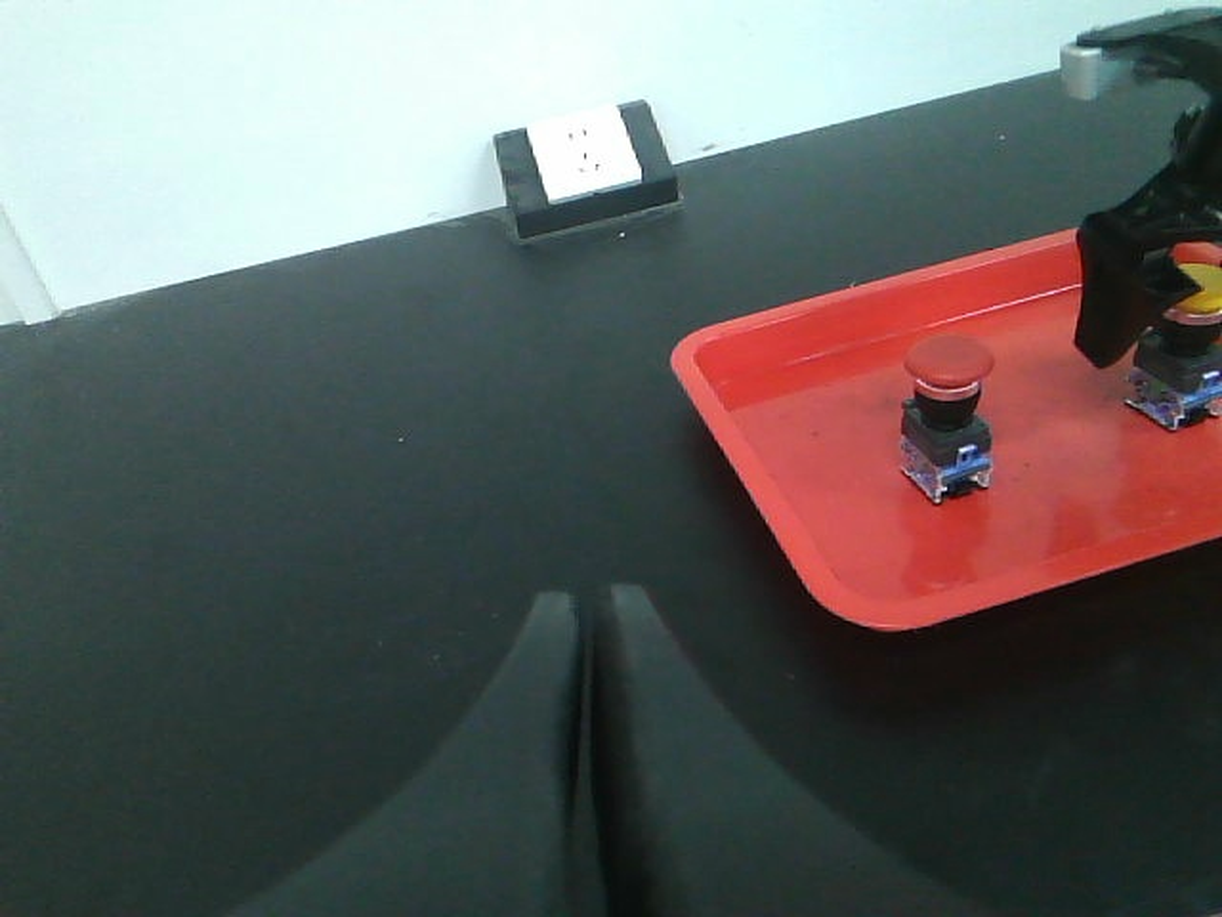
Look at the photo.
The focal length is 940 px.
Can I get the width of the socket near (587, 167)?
0.145m.
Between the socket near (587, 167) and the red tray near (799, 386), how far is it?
0.350m.
